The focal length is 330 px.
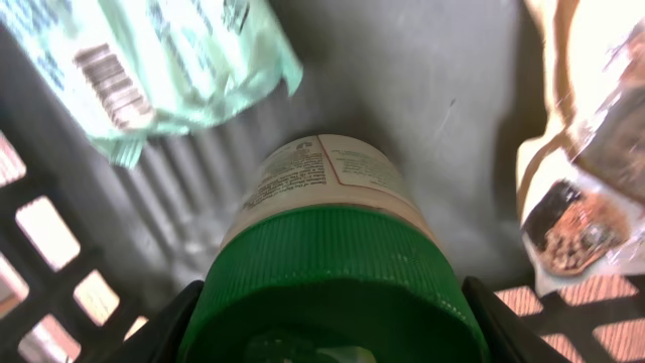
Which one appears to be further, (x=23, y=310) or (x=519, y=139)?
(x=519, y=139)

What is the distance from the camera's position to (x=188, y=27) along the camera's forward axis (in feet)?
0.31

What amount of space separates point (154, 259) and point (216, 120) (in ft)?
0.26

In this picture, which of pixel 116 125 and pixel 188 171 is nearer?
pixel 116 125

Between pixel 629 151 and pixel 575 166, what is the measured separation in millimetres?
15

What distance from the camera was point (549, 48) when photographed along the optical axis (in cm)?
10.8

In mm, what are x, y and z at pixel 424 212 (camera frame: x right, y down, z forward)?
(45, 13, 145)

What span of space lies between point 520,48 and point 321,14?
73mm

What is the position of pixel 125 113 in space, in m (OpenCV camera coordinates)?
(-0.065, -0.022, 0.106)

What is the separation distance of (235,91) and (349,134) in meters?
0.05

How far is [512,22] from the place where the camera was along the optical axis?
0.377 feet

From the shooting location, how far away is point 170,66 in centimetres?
9.9

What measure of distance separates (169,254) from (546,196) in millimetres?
164

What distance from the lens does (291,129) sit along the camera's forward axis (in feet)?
0.43

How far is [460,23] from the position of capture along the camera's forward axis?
0.12 meters

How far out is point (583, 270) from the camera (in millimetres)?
130

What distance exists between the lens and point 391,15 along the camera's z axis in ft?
0.37

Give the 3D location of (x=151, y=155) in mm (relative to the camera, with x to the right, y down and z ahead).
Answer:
(-71, -11, 134)

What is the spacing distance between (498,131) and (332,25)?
77mm

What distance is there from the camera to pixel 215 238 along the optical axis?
150 mm

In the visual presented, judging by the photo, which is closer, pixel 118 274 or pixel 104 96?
pixel 104 96
